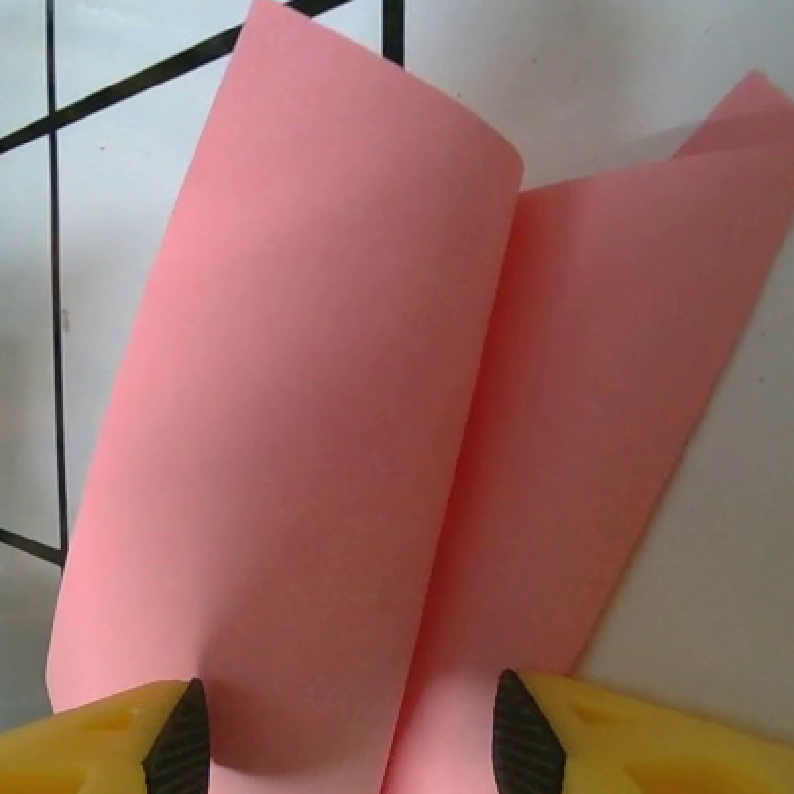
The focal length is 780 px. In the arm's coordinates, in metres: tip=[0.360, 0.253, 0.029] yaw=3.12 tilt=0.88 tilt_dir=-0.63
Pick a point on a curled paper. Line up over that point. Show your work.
Curled paper: pixel (356, 403)
Spot straight below the gripper: (433, 684)
Error right in the picture ≈ -0.003 m
Error up in the picture ≈ 0.038 m
Picture right, in the arm's axes = (cos(yaw), sin(yaw)) = (cos(3.12), sin(3.12)) = (-1.000, 0.022)
Picture up, in the arm's axes = (-sin(yaw), cos(yaw)) = (-0.022, -1.000)
Move = error right × picture right + error up × picture up = -0.003 × (-1.000, 0.022) + 0.038 × (-0.022, -1.000) = (0.002, -0.038) m
Goal = tip + move = (0.360, 0.253) + (0.002, -0.038) = (0.362, 0.215) m
Distance to move = √(0.002² + (-0.038)²) = 0.038 m
Lined up before the move (within 0.02 m)? 0.038 ≥ 0.02, so no
